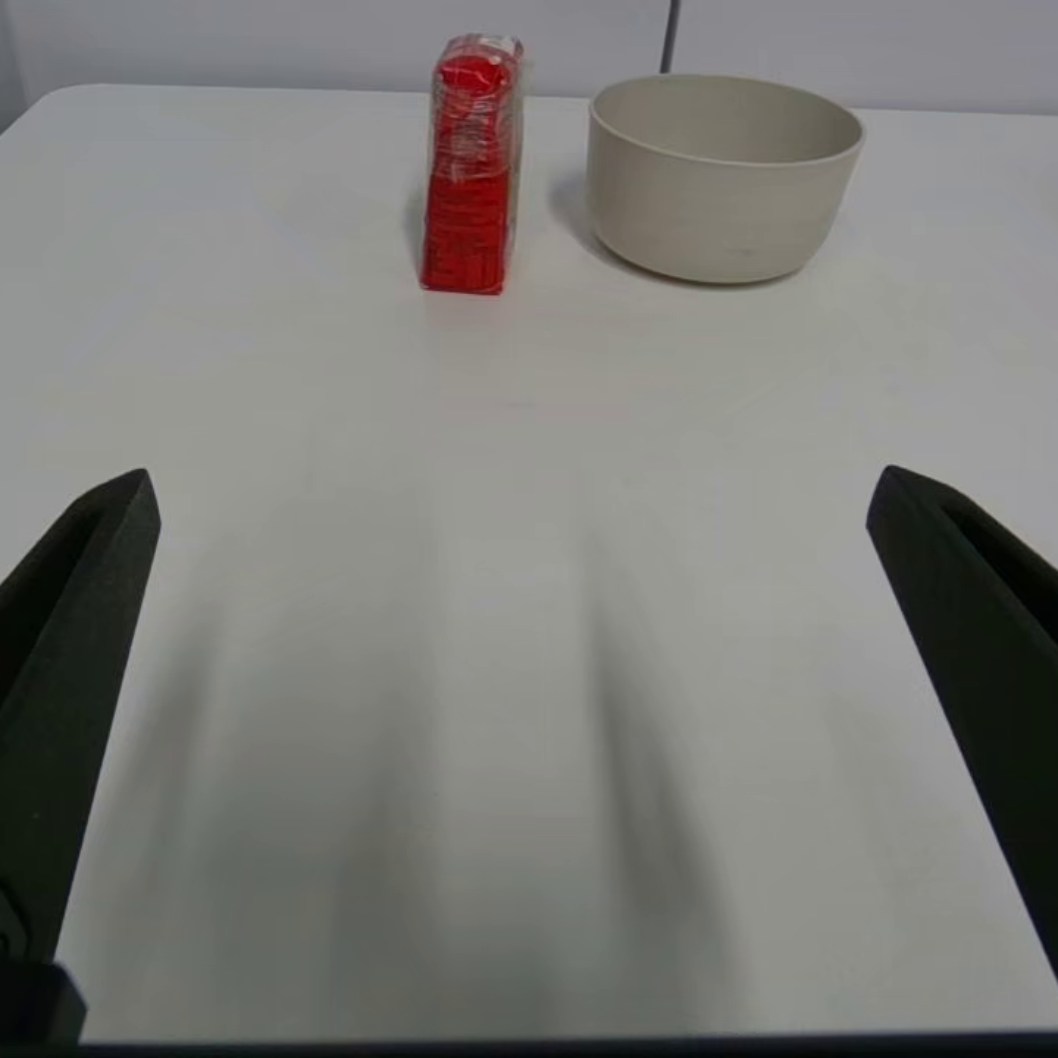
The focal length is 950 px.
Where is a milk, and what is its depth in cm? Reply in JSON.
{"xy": [470, 165], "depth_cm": 35.1}
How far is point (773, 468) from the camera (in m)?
0.304
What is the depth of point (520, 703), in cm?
23.0
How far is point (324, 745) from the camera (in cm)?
21.9
